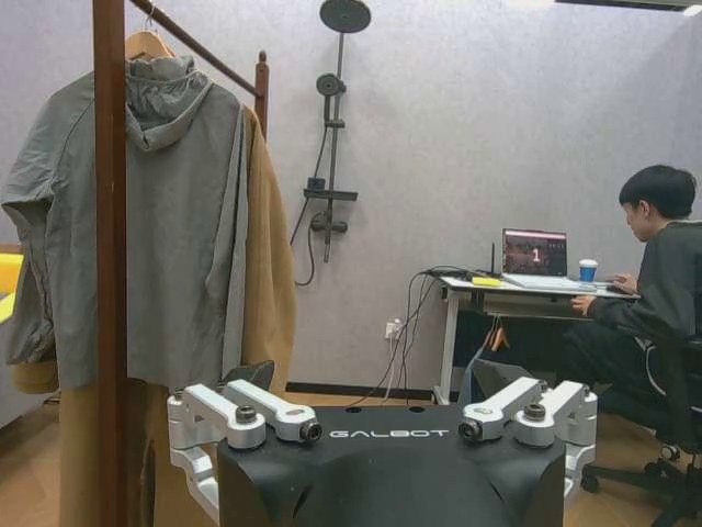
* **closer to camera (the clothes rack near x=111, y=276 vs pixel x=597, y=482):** the clothes rack near x=111, y=276
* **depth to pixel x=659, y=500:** 1.63m
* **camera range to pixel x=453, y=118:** 2.27m
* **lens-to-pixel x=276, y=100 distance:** 2.25m
